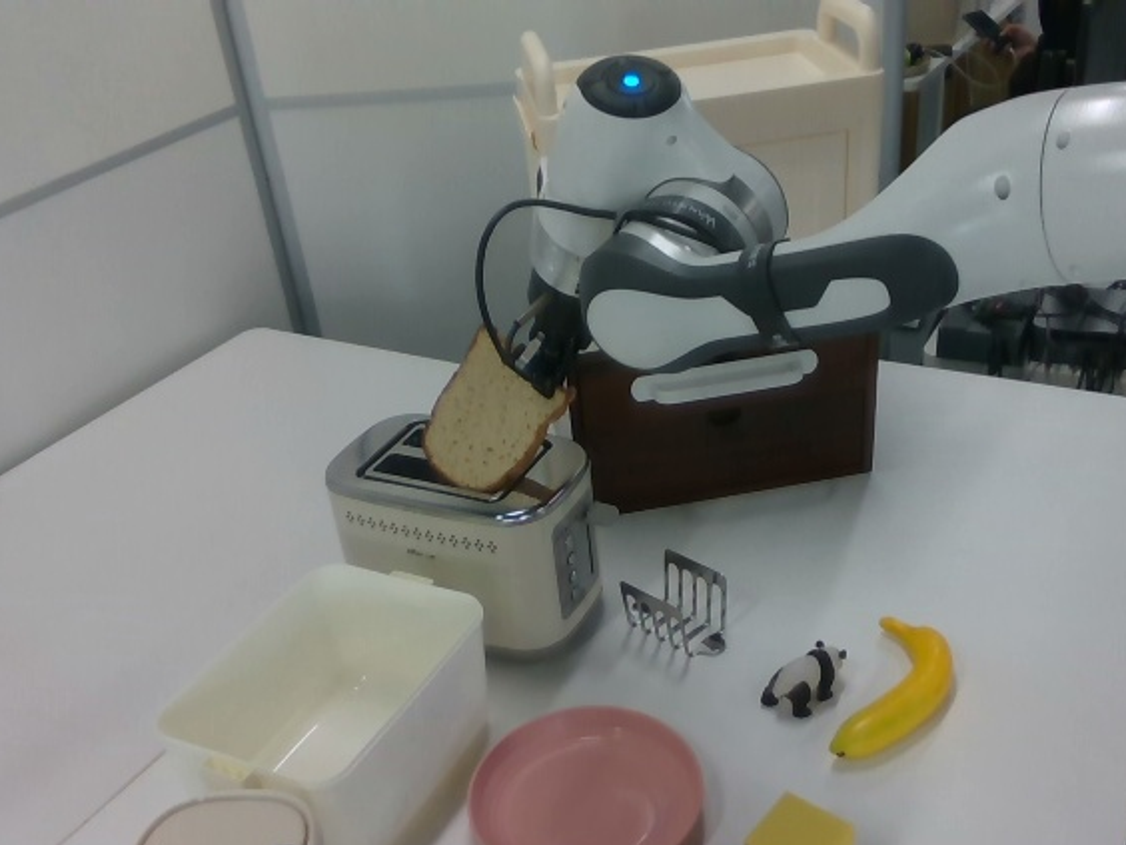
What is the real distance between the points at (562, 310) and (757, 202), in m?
0.202
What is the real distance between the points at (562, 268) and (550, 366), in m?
0.160
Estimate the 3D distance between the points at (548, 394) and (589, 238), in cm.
24.5
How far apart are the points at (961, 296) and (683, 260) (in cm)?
17.4
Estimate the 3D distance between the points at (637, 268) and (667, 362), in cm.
7.0
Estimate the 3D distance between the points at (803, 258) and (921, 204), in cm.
7.4
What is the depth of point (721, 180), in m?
0.831
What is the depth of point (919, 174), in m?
0.709
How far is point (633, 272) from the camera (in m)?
0.786
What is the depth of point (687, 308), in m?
0.778
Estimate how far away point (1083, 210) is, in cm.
65.3
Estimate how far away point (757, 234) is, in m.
0.838
